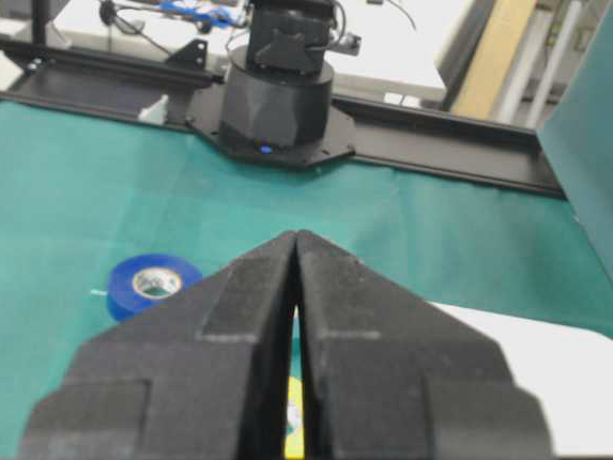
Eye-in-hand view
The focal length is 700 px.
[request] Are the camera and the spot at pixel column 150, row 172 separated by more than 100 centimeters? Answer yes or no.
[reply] No
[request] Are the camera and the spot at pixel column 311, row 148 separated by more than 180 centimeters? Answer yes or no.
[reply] No
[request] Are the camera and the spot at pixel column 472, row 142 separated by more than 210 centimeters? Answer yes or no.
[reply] No
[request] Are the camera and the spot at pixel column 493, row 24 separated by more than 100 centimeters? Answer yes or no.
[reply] Yes
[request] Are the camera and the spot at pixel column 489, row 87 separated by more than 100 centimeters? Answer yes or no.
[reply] Yes
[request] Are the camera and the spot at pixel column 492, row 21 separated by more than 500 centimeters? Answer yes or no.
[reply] No
